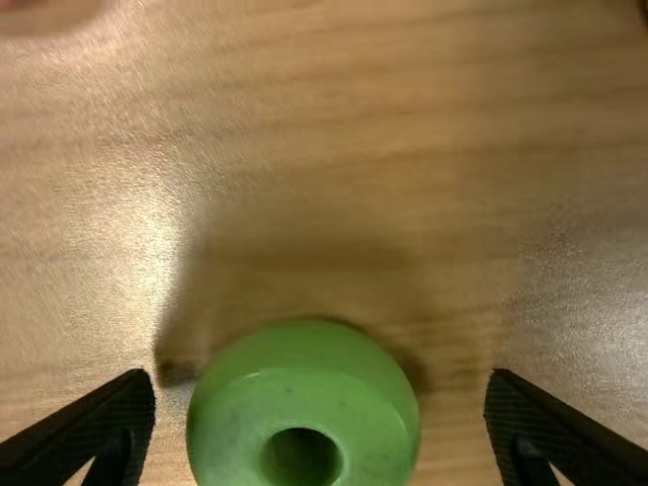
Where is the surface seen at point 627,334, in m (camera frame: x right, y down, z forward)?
(0.076, 0.022, 0.095)

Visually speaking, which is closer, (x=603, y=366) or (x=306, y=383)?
(x=306, y=383)

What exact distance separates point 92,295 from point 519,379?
0.10 m

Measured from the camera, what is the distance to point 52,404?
0.10 meters

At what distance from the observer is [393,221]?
0.287 feet

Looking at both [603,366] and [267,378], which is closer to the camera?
[267,378]

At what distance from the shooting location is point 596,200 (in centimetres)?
8.5

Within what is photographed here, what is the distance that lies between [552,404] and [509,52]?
6.7cm

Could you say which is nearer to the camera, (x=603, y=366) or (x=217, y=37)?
(x=217, y=37)

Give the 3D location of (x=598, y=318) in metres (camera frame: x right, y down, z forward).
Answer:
(0.068, 0.018, 0.094)

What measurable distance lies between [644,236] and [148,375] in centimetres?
11.8

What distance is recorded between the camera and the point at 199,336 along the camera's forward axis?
0.10 metres

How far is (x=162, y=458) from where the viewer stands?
0.359 ft

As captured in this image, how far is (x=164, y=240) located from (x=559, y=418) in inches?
3.35

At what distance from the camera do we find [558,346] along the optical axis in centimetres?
9.6

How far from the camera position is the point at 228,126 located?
0.08 meters

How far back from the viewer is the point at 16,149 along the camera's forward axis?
0.08 meters

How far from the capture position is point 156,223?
0.291 feet

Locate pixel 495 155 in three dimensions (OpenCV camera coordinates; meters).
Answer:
(0.038, -0.019, 0.083)

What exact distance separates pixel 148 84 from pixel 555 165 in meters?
0.09
